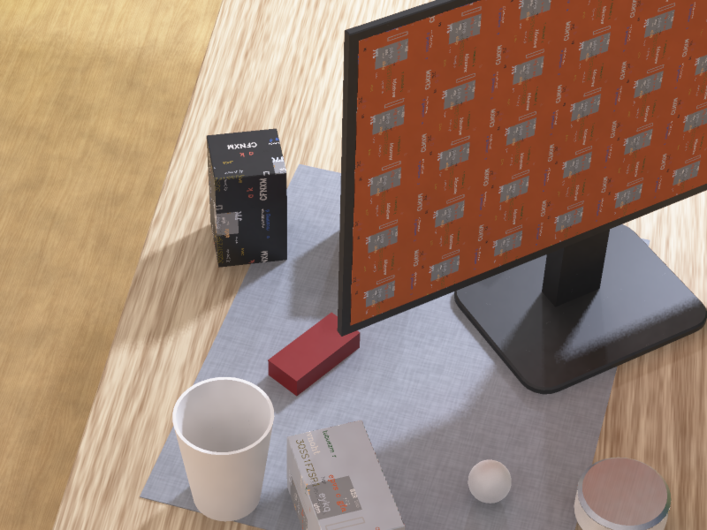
| depth at the can at <621, 496> | 1.63 metres |
| pixel <266, 186> depth from viewpoint | 1.80 metres |
| depth to the monitor at <524, 173> | 1.64 metres |
| closer one (pixel <353, 101>, pixel <98, 356>) | Pixel <353, 101> |
| pixel <455, 268> vs pixel <333, 203> nearer | Pixel <455, 268> |
| the box at <247, 197> camera range | 1.81 metres |
| camera range to the ball at <490, 481> | 1.64 metres |
